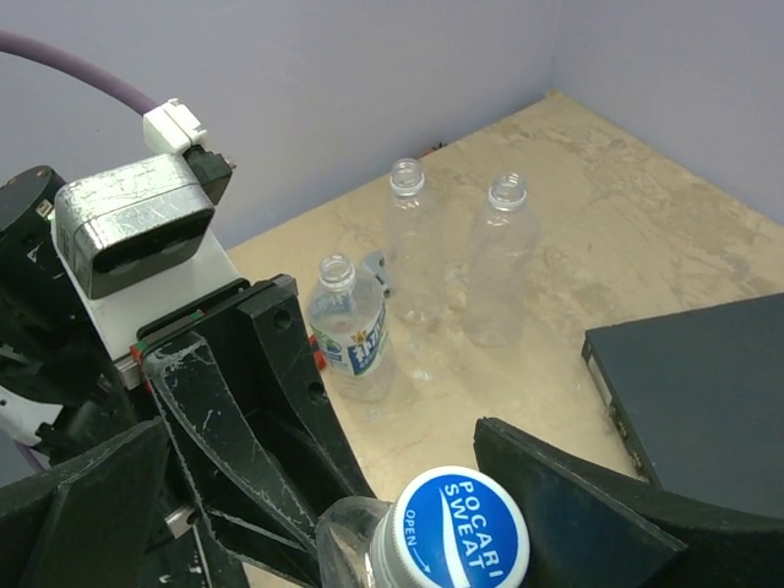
Question: Is the claim 'the labelled bottle located at (505, 227) is nearer the camera than the blue-and-white bottle cap located at (451, 535)' true?
Answer: no

Question: With two side-by-side cameras at this spot, which would have the bigger pixel offset between views: the blue-and-white bottle cap located at (451, 535) or the labelled bottle located at (505, 227)?
Answer: the blue-and-white bottle cap

